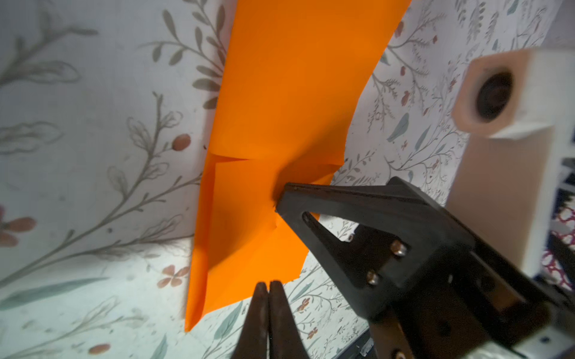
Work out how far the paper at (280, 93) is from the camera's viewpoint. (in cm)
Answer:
Approximately 9.5 cm.
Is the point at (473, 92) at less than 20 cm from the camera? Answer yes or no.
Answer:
Yes
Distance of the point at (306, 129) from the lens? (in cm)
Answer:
About 11.4 cm.
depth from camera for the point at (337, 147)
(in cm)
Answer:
Roughly 13.7 cm from the viewpoint.
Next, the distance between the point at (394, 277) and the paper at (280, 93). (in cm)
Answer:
About 10.3 cm.
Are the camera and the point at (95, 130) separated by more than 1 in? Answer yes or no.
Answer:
Yes
